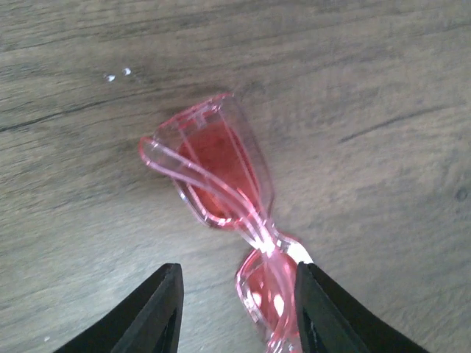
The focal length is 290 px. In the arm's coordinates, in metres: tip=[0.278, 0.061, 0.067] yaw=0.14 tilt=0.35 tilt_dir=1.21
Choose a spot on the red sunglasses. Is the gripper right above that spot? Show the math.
Red sunglasses: at (221, 169)
Where the gripper would land: (219, 228)
Error right in the picture ≈ 0.001 m
Error up in the picture ≈ 0.031 m
Picture right, in the arm's axes = (cos(yaw), sin(yaw)) = (cos(0.14), sin(0.14)) = (0.990, 0.140)
Picture up, in the arm's axes = (-sin(yaw), cos(yaw)) = (-0.140, 0.990)
Move = error right · picture right + error up · picture up = 0.001 · (0.990, 0.140) + 0.031 · (-0.140, 0.990) = (-0.003, 0.031) m
New position = tip + move = (0.278, 0.061) + (-0.003, 0.031) = (0.275, 0.092) m
Length of the move = √((-0.003)² + 0.031²) = 0.031 m
Lined up (within 0.02 m)? 0.031 ≥ 0.02, so no
